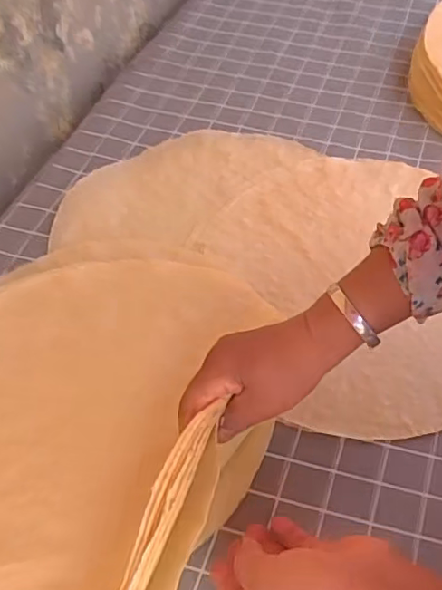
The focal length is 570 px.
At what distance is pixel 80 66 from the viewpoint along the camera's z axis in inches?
37.06

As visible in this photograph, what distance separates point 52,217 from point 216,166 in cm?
19.5

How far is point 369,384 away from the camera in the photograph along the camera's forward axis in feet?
1.660

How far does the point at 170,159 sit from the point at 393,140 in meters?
0.281

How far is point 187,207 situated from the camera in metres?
0.683

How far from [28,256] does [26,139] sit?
0.277m

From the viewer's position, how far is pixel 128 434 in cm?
51.5

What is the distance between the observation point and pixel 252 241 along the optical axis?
0.636 m

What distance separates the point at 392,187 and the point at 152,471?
41.5 centimetres

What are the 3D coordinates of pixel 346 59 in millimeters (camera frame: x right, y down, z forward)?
(189, -340, 821)

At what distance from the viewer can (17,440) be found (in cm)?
52.6

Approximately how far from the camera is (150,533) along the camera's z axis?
362 mm

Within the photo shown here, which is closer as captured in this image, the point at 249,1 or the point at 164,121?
the point at 164,121

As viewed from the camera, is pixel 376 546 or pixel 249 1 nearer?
pixel 376 546

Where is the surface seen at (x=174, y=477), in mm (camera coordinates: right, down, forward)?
(-26, 120, 378)

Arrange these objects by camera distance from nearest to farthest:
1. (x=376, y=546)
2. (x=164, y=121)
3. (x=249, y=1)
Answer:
(x=376, y=546)
(x=164, y=121)
(x=249, y=1)

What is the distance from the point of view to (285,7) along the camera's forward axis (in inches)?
36.12

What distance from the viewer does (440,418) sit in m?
0.472

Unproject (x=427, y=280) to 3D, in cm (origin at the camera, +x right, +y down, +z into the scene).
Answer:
(13.3, -0.9, 34.2)

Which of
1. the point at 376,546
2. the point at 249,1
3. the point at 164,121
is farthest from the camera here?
the point at 249,1

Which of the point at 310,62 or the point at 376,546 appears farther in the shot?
the point at 310,62

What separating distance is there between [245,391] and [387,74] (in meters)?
0.584

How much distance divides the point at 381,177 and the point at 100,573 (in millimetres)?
502
